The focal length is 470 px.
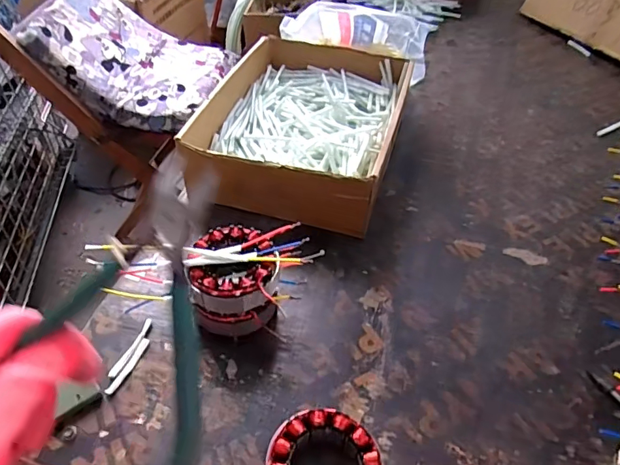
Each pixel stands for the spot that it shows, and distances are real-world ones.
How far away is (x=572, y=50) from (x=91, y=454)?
3.450 ft

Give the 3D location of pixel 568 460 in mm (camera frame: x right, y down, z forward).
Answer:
(211, 187, 401)

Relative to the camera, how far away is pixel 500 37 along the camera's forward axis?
99.7cm

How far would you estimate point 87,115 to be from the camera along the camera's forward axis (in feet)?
3.380

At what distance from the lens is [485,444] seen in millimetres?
407

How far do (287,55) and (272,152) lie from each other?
0.734 ft

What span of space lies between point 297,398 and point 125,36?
3.456ft

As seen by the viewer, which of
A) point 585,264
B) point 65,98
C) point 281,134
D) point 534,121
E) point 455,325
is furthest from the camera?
point 65,98

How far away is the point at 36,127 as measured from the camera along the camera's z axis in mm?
1166

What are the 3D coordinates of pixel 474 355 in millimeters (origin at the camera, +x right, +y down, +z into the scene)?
(158, 119, 466)

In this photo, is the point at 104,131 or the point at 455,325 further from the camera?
the point at 104,131

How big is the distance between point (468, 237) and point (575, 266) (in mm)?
119

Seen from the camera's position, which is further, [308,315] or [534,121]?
[534,121]

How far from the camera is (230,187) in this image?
1.869 ft

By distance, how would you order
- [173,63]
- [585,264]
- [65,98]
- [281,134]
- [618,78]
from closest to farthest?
[585,264], [281,134], [618,78], [65,98], [173,63]

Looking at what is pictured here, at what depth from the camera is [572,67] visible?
35.93 inches

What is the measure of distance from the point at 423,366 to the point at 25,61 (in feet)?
3.197

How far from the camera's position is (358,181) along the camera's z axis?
1.684 feet

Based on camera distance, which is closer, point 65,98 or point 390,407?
point 390,407

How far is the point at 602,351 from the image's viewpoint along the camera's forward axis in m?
0.478

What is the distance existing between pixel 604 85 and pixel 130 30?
1043 mm

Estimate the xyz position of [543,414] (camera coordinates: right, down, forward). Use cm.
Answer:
(20.5, 16.0, 43.0)

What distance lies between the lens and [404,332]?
18.93 inches
